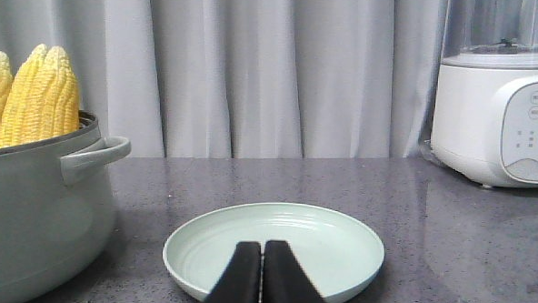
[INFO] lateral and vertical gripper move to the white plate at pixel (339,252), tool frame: Right by 7 cm, then down by 16 cm
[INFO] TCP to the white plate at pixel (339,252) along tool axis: 26 cm
